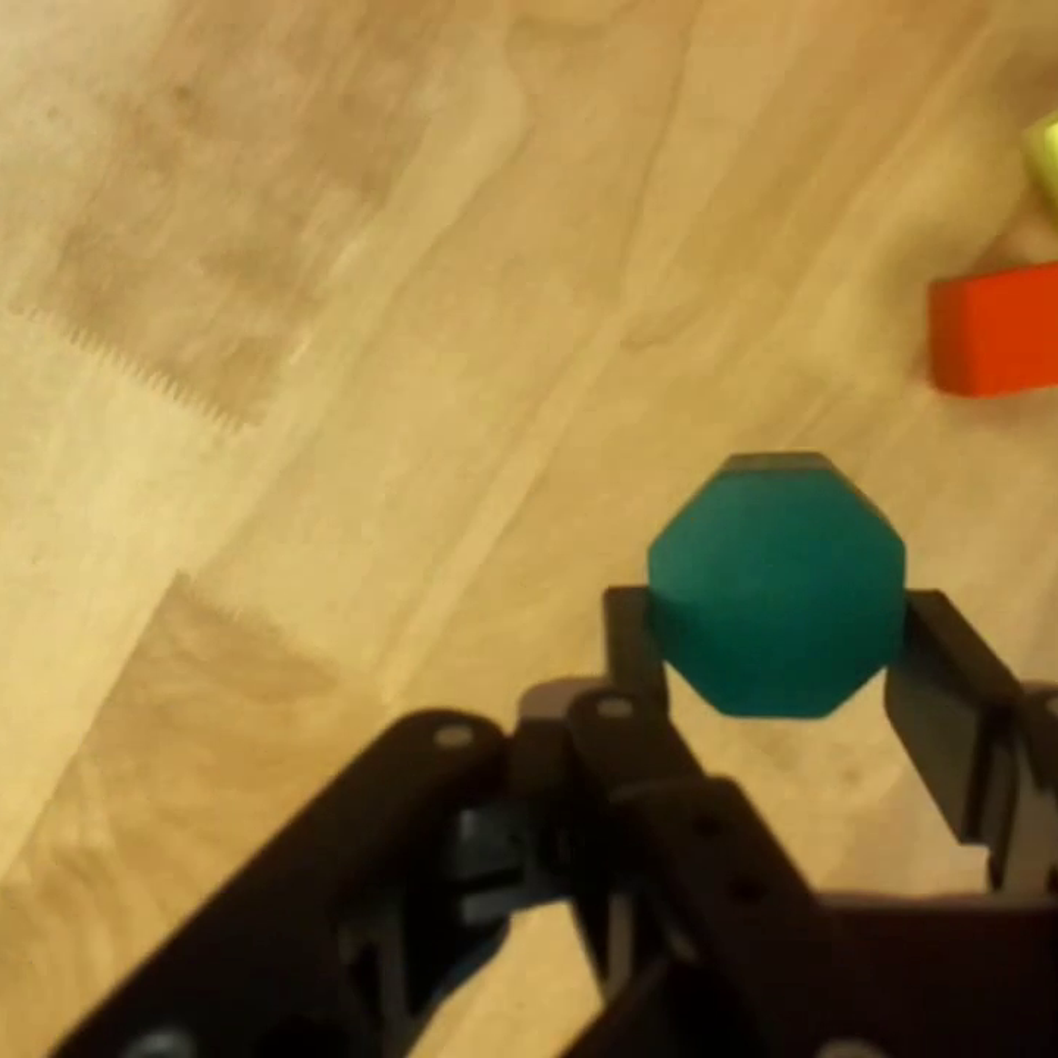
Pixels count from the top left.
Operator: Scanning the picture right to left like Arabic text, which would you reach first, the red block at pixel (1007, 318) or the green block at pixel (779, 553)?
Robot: the red block
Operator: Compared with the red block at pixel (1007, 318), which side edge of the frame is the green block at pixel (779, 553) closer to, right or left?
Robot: left
